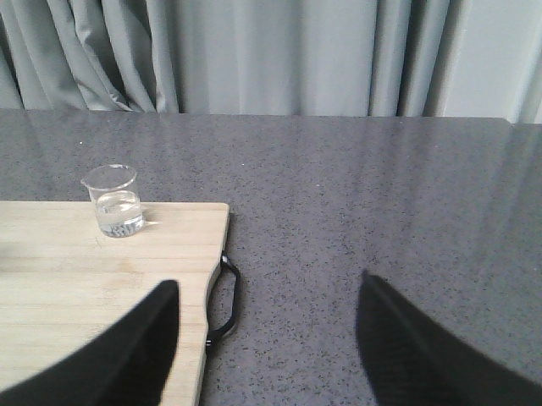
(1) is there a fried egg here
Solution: No
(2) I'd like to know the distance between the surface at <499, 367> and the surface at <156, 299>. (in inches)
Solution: ~2.9 inches
